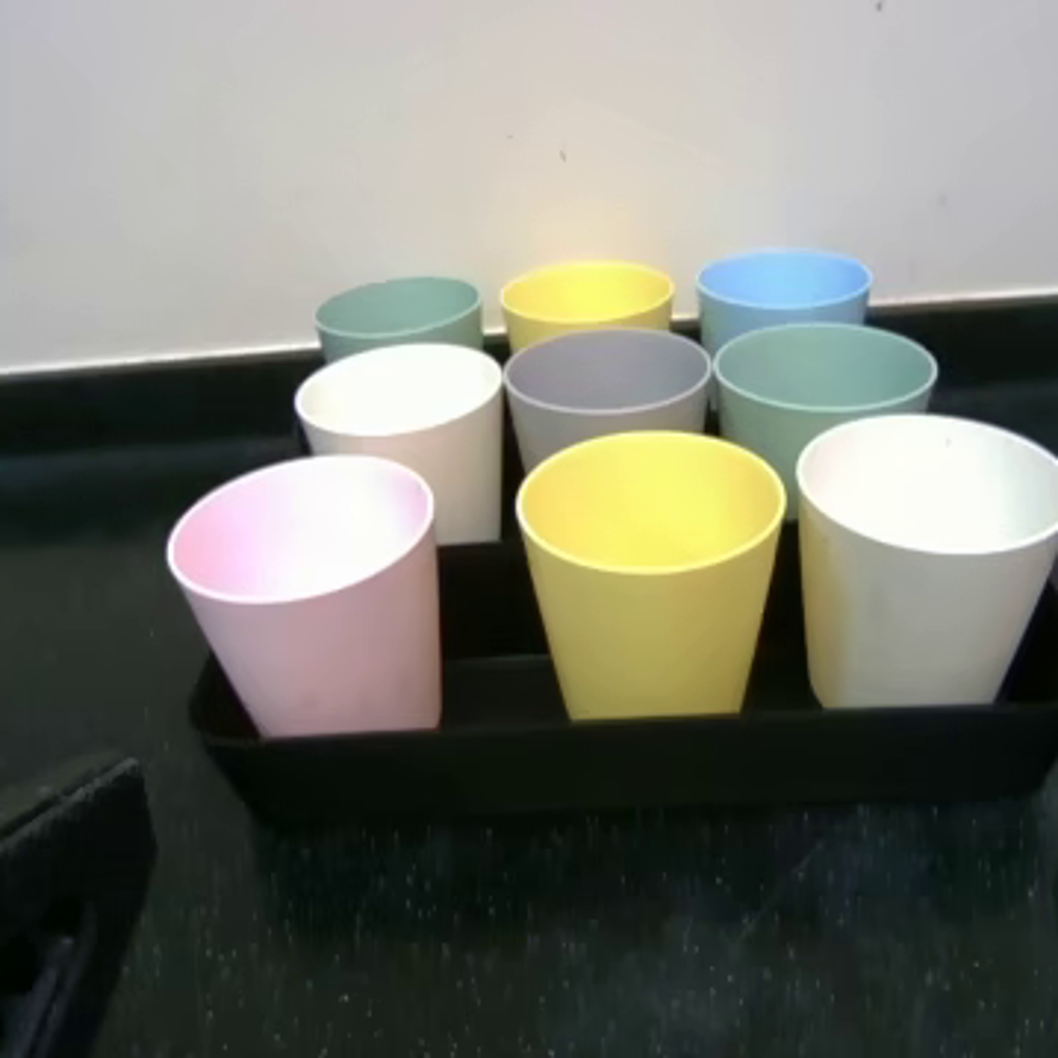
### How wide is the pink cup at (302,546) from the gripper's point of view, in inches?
The real-world width of the pink cup at (302,546) is close to 2.7 in.

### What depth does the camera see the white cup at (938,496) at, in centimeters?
The white cup at (938,496) has a depth from the camera of 31.8 cm.

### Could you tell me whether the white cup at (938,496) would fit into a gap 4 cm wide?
No.

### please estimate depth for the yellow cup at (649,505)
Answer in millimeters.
The depth of the yellow cup at (649,505) is 320 mm.

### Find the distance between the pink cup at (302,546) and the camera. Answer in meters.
The pink cup at (302,546) lies at roughly 0.323 m from the camera.

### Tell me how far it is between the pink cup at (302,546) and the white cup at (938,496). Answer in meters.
The distance of the pink cup at (302,546) from the white cup at (938,496) is about 0.214 m.

